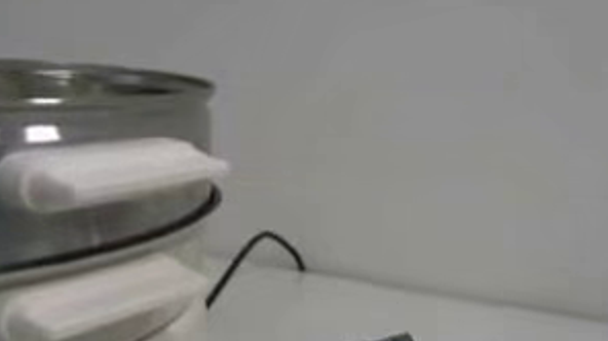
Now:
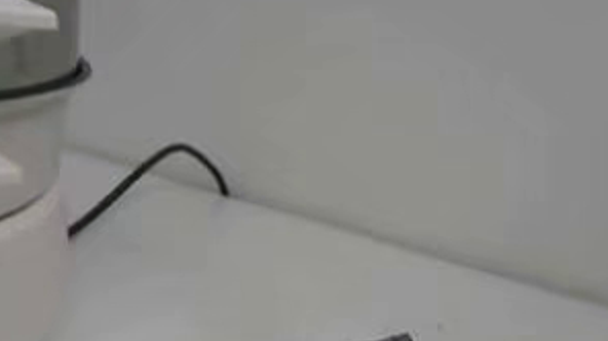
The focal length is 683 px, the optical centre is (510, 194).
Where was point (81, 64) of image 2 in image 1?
[213, 187]
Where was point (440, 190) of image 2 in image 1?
[493, 245]
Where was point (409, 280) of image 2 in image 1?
[478, 329]
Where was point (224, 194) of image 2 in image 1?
[302, 270]
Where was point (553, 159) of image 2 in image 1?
[590, 208]
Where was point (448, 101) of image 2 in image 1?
[492, 168]
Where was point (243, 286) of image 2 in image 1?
out of view
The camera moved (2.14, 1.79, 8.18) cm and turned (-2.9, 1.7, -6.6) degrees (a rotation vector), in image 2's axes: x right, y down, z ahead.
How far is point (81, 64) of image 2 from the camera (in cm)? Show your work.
Match in image 1: (213, 187)
Lens distortion: small
Corrected for the turn = (213, 187) rotated by (2.9, -1.7, 6.6) degrees = (192, 116)
Disparity in x = 192 − 81 = 111 px
Pixels from centre = 192 − 510 = -318 px
Depth = (focal length × move right − pixels from centre × move ahead) / disparity = (683 × 2.14 − (-318) × 8.18) / 111 = (1461.62 − (-2601.24)) / 111 = 4062.86 / 111 = 36.6 cm
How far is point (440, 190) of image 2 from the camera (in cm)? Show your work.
Match in image 1: (493, 245)
Lens distortion: small
Corrected for the turn = (493, 245) rotated by (2.9, -1.7, 6.6) degrees = (469, 207)
Disparity in x = 469 − 440 = 29 px
Pixels from centre = 469 − 510 = -41 px
Depth = (focal length × move right − pixels from centre × move ahead) / disparity = (683 × 2.14 − (-41) × 8.18) / 29 = (1461.62 − (-335.38)) / 29 = 1797 / 29 = 62.0 cm
